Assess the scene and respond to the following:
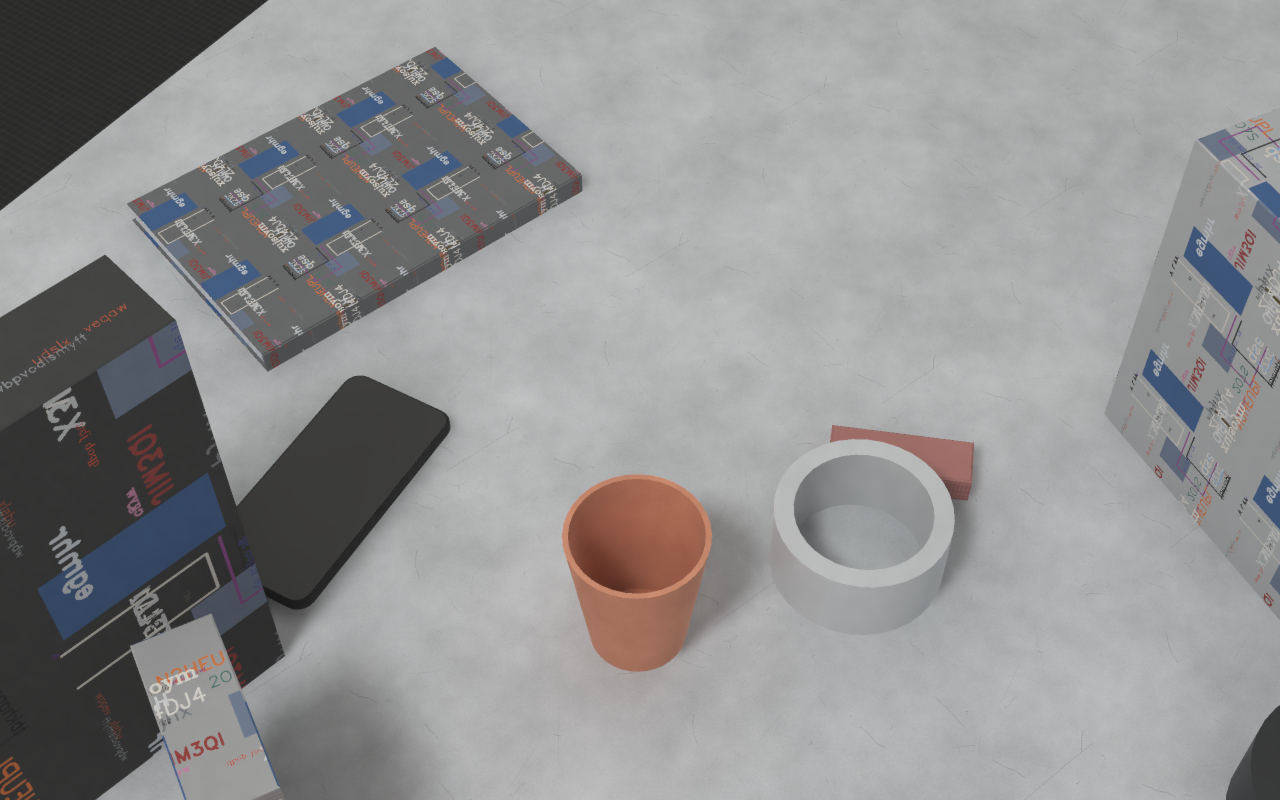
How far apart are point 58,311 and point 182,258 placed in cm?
38.3

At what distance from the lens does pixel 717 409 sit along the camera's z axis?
3.406ft

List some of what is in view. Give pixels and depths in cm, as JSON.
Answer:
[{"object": "cup", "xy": [637, 556], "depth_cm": 93.5}, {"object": "book", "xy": [352, 204], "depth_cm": 112.6}]

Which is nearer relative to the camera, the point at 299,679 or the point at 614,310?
the point at 299,679

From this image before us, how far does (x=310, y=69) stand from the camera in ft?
4.047

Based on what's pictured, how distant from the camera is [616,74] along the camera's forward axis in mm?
1229

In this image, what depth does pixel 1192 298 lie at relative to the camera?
0.910m

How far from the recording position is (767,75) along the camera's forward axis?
48.31 inches

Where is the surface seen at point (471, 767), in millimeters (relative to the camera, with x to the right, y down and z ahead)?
(-87, 190, 891)

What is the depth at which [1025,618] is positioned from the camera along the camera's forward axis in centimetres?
94.6

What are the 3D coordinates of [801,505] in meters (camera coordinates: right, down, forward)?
(0.091, 0.059, 0.967)

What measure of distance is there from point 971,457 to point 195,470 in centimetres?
44.3

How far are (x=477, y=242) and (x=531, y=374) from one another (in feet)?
0.366

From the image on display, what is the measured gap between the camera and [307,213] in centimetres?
112.1

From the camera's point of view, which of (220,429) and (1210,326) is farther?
(220,429)

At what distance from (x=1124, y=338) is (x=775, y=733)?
356mm

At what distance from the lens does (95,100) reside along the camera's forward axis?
92.39 inches

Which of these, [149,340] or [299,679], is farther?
[299,679]
